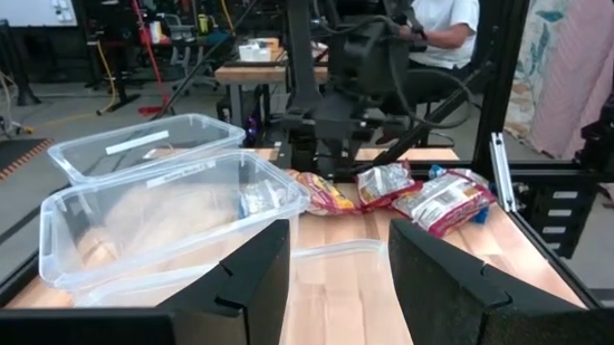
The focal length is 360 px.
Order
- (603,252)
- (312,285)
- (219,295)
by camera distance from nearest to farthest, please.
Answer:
(219,295) → (312,285) → (603,252)

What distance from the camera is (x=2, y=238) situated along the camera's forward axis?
2.12 metres

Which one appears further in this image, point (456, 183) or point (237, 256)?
point (456, 183)

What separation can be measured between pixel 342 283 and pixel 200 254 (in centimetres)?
22.8

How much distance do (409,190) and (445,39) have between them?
1682 mm

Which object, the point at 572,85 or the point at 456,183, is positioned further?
the point at 572,85

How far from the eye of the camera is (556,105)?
2.73 metres

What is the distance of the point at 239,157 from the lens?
56.4 cm

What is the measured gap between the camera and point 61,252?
1.165 ft

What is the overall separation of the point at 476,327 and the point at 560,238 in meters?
0.92

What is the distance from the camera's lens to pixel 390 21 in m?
0.49

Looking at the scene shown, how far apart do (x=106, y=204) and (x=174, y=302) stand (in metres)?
0.46

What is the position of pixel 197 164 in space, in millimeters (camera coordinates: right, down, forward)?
(-160, -11, 524)

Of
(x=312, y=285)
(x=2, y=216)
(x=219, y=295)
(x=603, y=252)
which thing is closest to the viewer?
(x=219, y=295)

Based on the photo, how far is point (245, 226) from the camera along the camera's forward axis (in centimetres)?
37.1

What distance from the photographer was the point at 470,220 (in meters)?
0.63

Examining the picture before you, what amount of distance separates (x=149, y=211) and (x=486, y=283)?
516 millimetres

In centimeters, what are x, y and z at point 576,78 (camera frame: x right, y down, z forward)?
(192.4, -67.0, 255.9)

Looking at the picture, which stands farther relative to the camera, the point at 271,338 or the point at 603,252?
the point at 603,252

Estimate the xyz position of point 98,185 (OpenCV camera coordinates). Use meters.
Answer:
(-0.255, 0.016, 0.437)

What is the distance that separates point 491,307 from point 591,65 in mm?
3177

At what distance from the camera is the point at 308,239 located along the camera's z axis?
602 mm

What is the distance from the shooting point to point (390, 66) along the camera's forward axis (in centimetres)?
48.7
